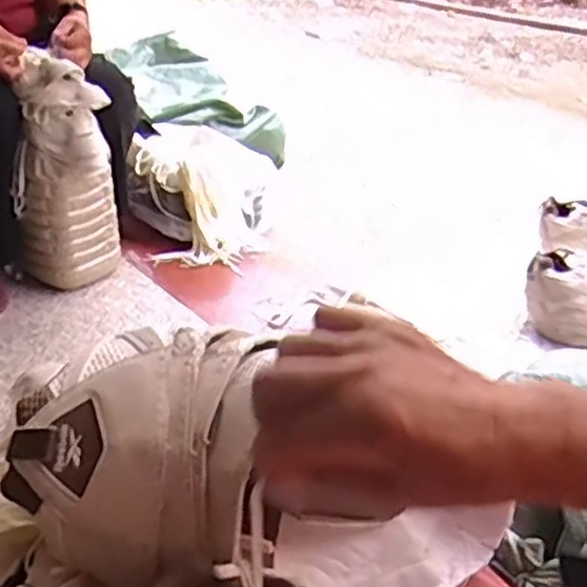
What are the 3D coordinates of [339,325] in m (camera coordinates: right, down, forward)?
(0.022, 0.015, 0.343)

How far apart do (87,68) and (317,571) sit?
1.190m

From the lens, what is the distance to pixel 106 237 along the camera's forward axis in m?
1.554

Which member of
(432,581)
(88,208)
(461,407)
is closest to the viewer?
(461,407)

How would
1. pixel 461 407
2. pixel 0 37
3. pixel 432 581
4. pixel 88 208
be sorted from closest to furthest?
pixel 461 407
pixel 432 581
pixel 0 37
pixel 88 208

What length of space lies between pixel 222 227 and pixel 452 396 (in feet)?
4.650

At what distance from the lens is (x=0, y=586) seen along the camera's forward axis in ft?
1.243

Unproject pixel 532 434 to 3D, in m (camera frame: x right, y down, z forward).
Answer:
(0.101, 0.060, 0.306)

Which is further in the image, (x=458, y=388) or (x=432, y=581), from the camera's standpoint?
(x=432, y=581)

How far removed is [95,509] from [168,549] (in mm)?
42

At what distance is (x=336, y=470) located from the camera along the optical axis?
12.50 inches

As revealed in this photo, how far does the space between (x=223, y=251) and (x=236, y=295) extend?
159mm

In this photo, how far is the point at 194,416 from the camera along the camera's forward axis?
1.214 ft

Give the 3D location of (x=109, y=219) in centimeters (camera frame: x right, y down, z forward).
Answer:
(-38.5, -15.6, 154.0)

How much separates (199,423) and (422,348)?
0.394 feet

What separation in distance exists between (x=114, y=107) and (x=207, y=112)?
0.575 meters

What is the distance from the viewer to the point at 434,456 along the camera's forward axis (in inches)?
11.62

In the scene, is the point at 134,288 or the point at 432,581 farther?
the point at 134,288

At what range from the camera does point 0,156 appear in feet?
4.741

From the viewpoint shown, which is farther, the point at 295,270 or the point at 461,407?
the point at 295,270

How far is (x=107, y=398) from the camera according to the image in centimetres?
36.5

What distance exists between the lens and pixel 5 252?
157.2 cm

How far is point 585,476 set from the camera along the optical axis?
0.305 meters
